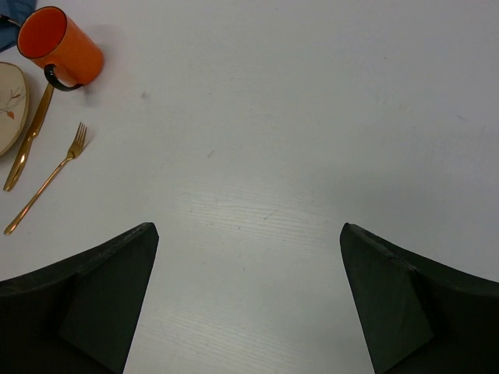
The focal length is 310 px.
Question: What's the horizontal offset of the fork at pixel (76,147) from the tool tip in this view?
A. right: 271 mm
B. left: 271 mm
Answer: B

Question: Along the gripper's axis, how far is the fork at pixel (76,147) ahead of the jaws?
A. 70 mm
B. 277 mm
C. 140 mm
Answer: B

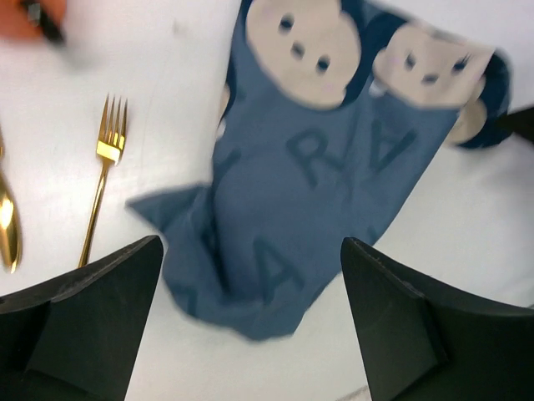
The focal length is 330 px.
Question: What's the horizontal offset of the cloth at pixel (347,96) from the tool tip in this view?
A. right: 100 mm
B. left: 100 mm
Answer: A

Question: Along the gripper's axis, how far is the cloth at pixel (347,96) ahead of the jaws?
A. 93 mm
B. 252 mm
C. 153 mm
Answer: B

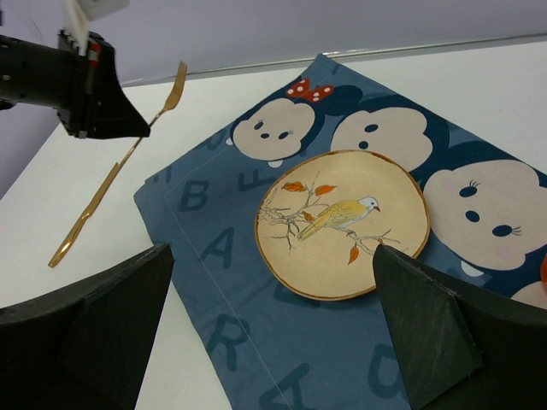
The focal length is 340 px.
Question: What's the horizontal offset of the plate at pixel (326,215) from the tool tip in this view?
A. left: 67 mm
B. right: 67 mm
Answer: B

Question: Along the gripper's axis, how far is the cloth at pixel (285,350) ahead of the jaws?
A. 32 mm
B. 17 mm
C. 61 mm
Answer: A

